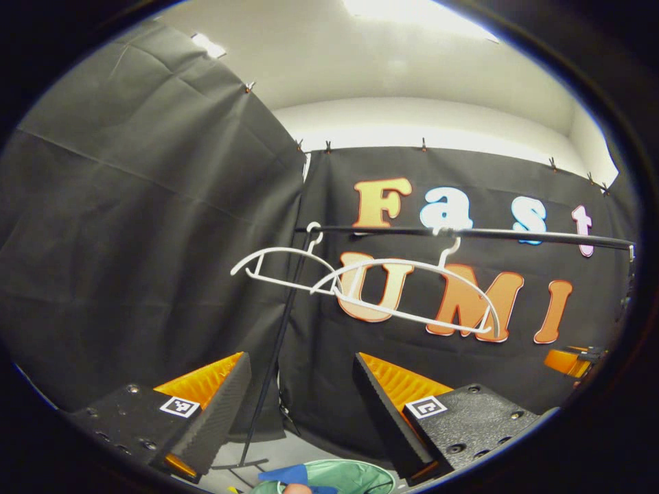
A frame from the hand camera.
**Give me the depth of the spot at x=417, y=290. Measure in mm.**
805 mm

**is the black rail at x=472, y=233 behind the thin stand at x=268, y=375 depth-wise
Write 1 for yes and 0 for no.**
0

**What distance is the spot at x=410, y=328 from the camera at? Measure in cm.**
77.1 cm

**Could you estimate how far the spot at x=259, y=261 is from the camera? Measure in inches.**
18.0 in

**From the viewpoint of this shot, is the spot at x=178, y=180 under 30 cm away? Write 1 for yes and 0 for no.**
0

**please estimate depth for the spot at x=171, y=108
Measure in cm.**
41.8 cm

